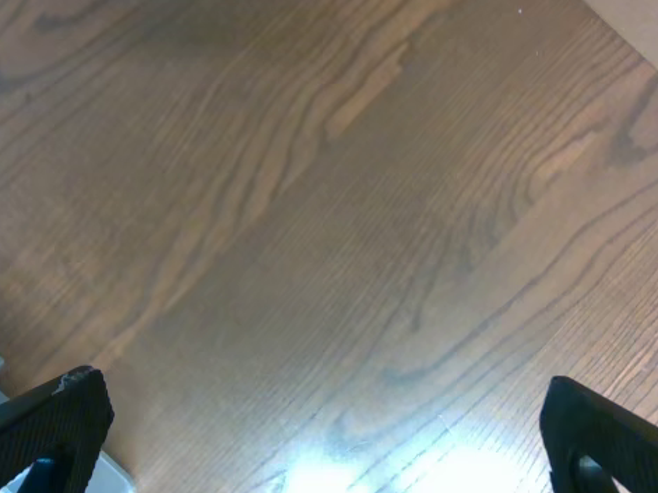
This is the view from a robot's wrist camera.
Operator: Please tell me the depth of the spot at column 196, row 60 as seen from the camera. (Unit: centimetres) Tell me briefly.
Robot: Depth: 43.0 cm.
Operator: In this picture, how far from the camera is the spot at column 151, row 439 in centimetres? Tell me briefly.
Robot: The depth is 40.8 cm.
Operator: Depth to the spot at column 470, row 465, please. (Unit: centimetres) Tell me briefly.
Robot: The camera is 42.0 cm from the spot at column 470, row 465.
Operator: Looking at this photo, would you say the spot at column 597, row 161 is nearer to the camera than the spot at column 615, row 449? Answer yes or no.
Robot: No.
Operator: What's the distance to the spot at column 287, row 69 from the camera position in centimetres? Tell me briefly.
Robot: Looks like 43.3 cm.
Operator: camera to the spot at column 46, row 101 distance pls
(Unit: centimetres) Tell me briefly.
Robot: 42.1 cm, roughly.
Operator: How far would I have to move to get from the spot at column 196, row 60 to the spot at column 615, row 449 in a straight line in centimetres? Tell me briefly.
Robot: Straight line: 44.9 cm.
